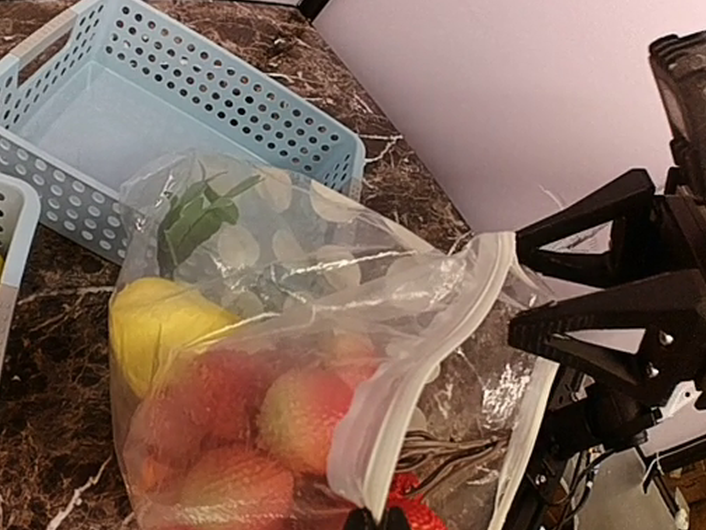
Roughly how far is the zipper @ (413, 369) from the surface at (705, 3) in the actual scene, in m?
about 0.682 m
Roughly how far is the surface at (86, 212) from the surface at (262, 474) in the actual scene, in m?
about 0.239 m
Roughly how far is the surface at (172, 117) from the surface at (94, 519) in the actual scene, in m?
about 0.356 m
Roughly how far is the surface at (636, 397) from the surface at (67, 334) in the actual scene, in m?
about 0.329 m
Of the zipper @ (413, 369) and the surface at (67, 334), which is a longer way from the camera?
the surface at (67, 334)
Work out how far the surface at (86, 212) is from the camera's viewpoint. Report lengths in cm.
about 27.9 cm
